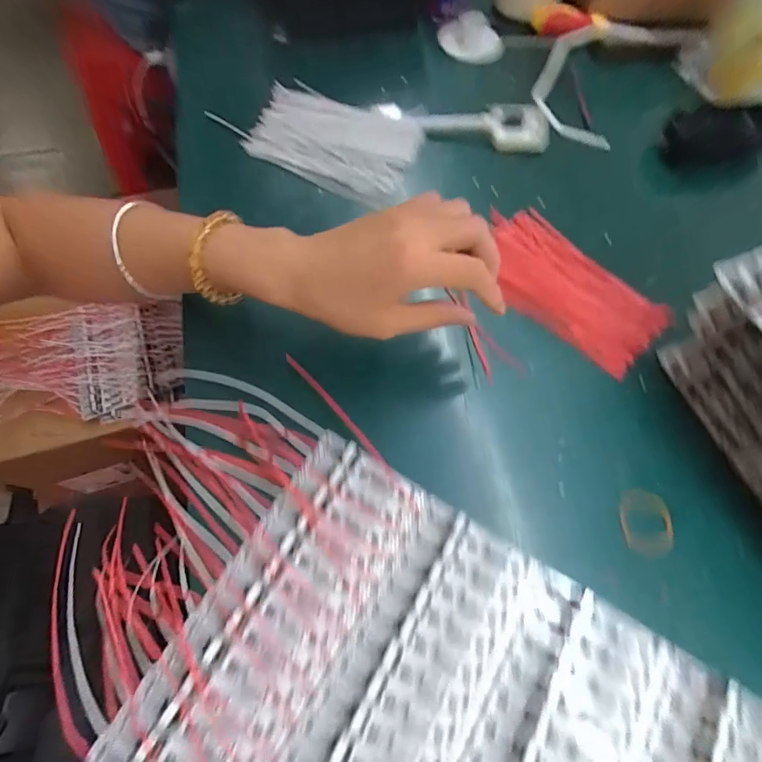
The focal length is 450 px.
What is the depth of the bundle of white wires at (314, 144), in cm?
42.3
